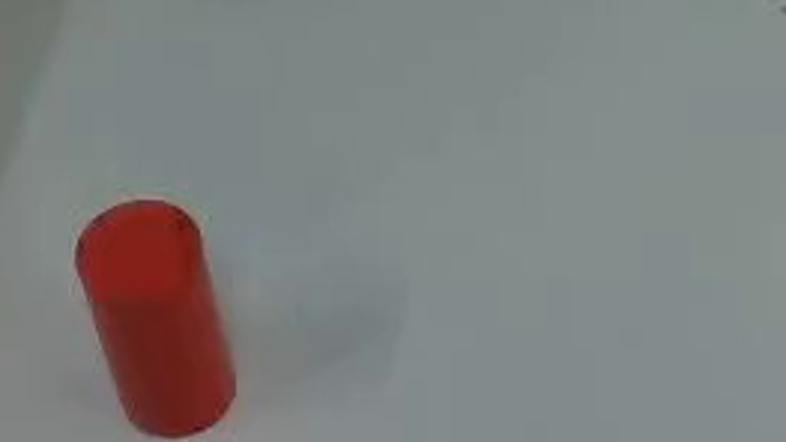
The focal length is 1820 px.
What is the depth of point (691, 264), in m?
0.475
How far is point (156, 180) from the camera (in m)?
0.494
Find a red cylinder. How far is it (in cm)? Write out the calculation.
Pixel: (156, 318)
Opposite edges: (99, 334), (220, 302)
Size in pixels = √((220 − 99)² + (334 − 302)²) = 125 px
Real size ≈ 2.8 cm
Distance from the camera = focal length × real size / size in pixels = 1820 × 2.8 / 125 = 40.8 cm
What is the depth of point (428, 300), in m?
0.467
